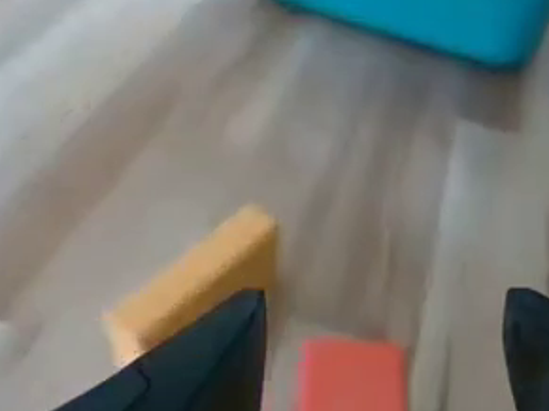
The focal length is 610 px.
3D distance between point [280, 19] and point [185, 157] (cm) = 13.7
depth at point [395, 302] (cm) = 21.6
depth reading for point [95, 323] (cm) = 20.7
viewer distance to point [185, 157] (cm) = 27.1
